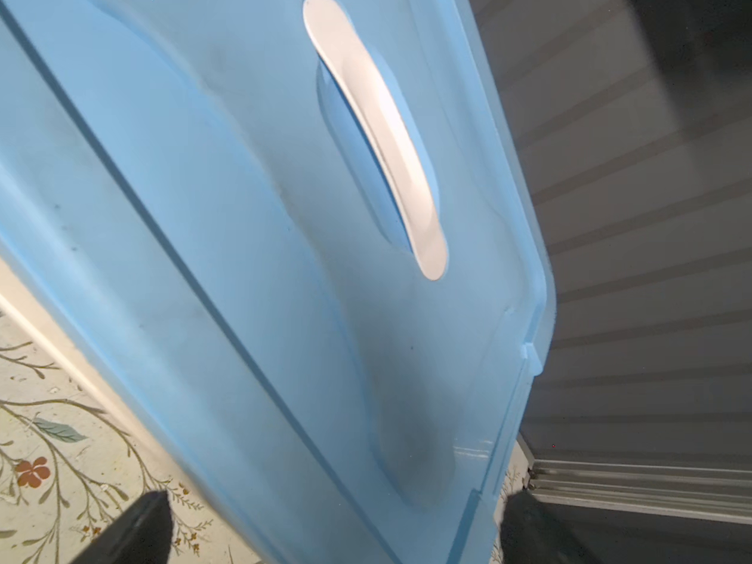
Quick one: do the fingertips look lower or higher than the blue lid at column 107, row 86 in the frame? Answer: In the frame, the fingertips appear lower than the blue lid at column 107, row 86.
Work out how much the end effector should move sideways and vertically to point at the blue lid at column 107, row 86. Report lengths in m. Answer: I'd say 0.048 m left and 0.084 m up.
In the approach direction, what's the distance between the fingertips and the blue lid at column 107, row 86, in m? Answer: 0.033 m forward.
